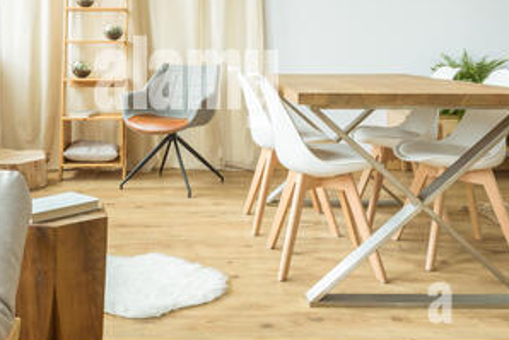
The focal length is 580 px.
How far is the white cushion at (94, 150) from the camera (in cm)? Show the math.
Edge pixels: (63, 151), (119, 151)
Actual size ≈ 39.0 cm
Size in the image = 119 - 63 = 56 px
Depth = focal length · actual size / size in the image = 580 · 39.0 / 56 = 403.9 cm
